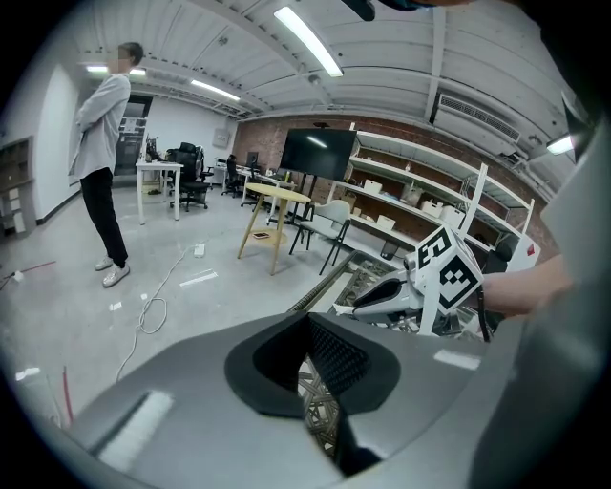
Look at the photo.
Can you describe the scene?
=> A fisheye view shows a bright workspace with desks, office chairs, a small round table and metal shelves along a brick wall. A gripper fills the foreground, and another device with black-and-white marker patterns is on the right near someone's arm. A person in a light shirt and dark trousers stands on the left.
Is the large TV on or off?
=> It looks off
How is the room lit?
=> Brightly, by ceiling strip lights
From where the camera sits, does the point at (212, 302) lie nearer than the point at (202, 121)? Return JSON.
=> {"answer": true}
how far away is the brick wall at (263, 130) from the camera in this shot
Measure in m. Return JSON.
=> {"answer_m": 3.64}
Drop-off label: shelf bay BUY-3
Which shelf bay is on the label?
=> BUY-3
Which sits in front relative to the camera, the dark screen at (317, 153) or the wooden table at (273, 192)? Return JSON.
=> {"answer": "wooden table"}
